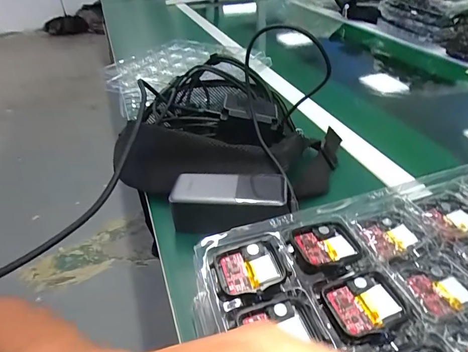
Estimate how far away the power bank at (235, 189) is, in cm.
40.9
